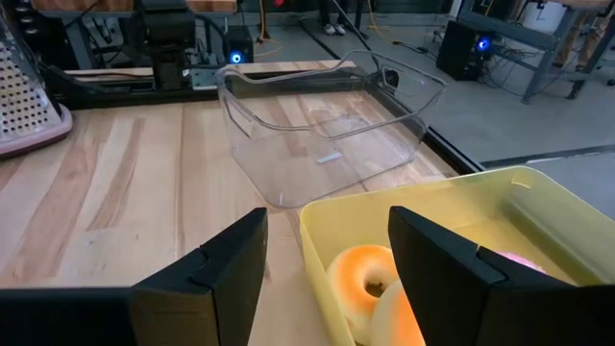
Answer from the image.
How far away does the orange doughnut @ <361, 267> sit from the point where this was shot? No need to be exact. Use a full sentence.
The orange doughnut @ <361, 267> has a depth from the camera of 25 centimetres.
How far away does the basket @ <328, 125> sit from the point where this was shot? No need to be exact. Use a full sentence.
The basket @ <328, 125> has a depth from the camera of 51 centimetres.
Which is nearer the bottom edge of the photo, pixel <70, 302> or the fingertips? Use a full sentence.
Pixel <70, 302> is closer to the bottom edge than the fingertips.
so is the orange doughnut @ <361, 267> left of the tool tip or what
no
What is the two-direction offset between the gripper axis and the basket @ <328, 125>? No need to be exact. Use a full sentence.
The in-plane displacement from the gripper axis to the basket @ <328, 125> amounts to 2 centimetres to the right and 5 centimetres down.
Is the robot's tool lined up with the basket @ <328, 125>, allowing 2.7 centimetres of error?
no
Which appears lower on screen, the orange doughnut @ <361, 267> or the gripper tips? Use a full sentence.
In the image, the orange doughnut @ <361, 267> appears lower than the gripper tips.
